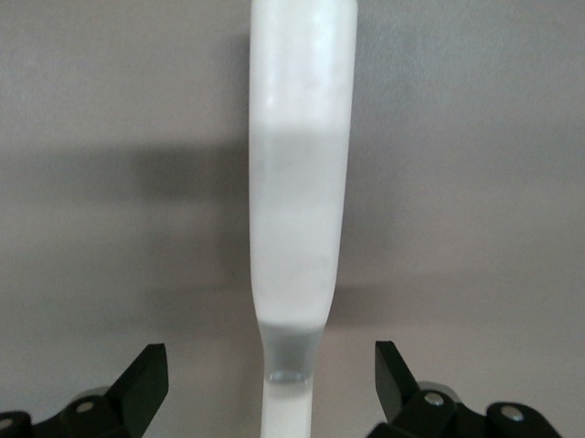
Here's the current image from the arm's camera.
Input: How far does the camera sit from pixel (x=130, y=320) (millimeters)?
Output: Roughly 216 millimeters from the viewpoint.
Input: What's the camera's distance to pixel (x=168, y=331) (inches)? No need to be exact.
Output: Approximately 9 inches.
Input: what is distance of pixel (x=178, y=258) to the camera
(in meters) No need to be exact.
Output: 0.20 meters from the camera.
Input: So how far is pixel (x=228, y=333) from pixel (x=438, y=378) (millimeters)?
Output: Looks like 138 millimeters.
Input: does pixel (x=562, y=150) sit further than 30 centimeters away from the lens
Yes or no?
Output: No
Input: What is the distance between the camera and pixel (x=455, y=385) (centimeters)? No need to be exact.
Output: Looks like 23 centimeters.
